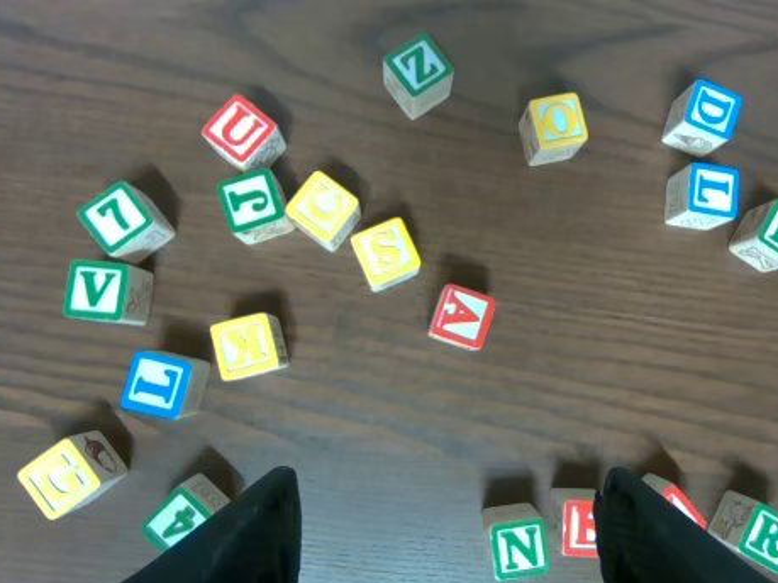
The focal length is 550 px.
Should the gripper head left in the camera's view if it wants to get sideways closer to the block at 73,473?

Yes.

If the camera swivels sideways, in which direction, right or left, is the red-rimmed cube at 243,134 lost before it is ever centred?

Right.

If motion from the red-rimmed cube at 243,134's position to the block at 73,473's position continued one more equal step, would it end up to the left or right of the block at 73,473?

Left.

